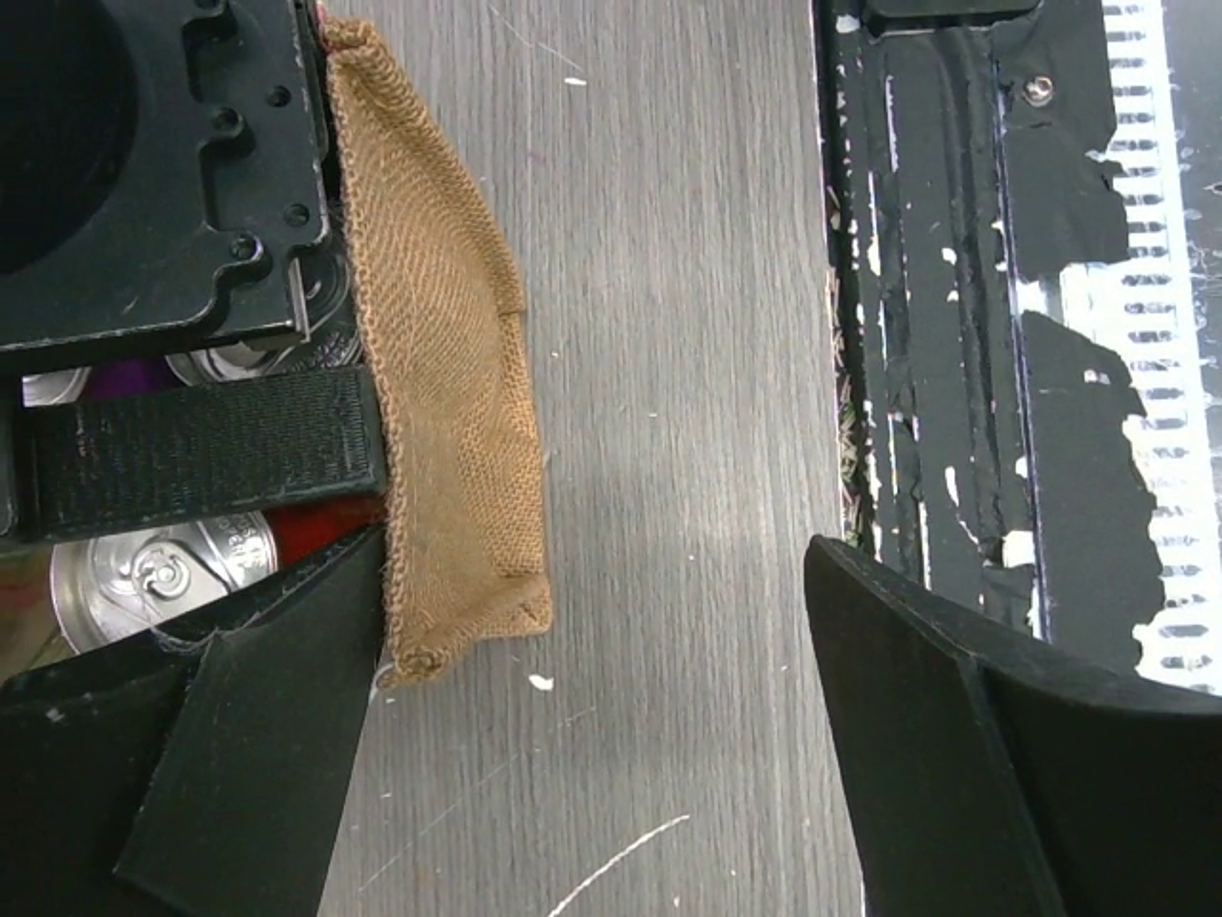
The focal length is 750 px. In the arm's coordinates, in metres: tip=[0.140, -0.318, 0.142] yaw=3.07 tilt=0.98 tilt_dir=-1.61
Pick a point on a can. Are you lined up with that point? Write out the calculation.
Can: pixel (117, 583)
Going straight down, the gripper lands at: (619, 542)
Error right in the image ~ -0.109 m
Error up in the image ~ -0.011 m
Image right, in the arm's axes = (cos(yaw), sin(yaw)) = (cos(3.07), sin(3.07)) = (-0.997, 0.072)
Image up, in the arm's axes = (-sin(yaw), cos(yaw)) = (-0.072, -0.997)
Move = error right * image right + error up * image up = -0.109 * (-0.997, 0.072) + (-0.011) * (-0.072, -0.997) = (0.109, 0.003) m
Target = tip + move = (0.140, -0.318) + (0.109, 0.003) = (0.249, -0.315) m
Length of the move = sqrt(0.109**2 + 0.003**2) = 0.109 m
Lined up (within 0.02 m)? 0.109 >= 0.02, so no
